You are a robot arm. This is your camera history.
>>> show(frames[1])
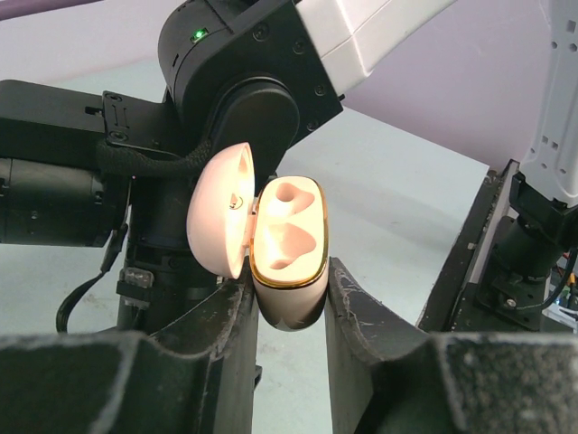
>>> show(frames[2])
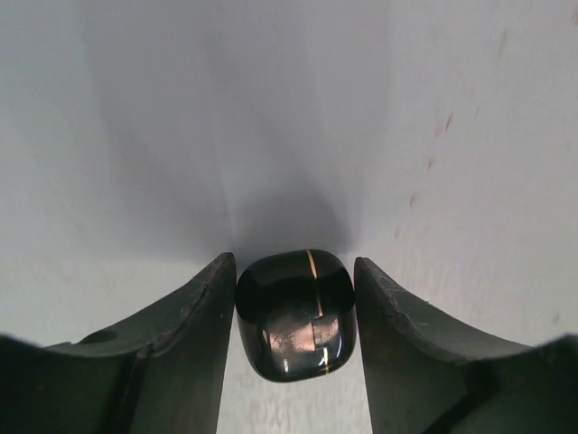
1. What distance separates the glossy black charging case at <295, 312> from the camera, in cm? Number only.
13.5
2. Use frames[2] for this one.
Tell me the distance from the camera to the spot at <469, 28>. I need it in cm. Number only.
13.0
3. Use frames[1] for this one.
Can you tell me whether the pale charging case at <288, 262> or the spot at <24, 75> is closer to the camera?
pale charging case at <288, 262>
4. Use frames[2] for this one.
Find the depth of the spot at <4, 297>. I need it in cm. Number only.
14.6
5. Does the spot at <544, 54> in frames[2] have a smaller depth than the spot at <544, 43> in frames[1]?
yes
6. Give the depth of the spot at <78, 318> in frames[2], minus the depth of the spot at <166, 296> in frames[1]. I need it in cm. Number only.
-4.4
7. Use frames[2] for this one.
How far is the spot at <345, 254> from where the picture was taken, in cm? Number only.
15.7
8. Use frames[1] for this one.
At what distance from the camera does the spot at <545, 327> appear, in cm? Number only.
40.9
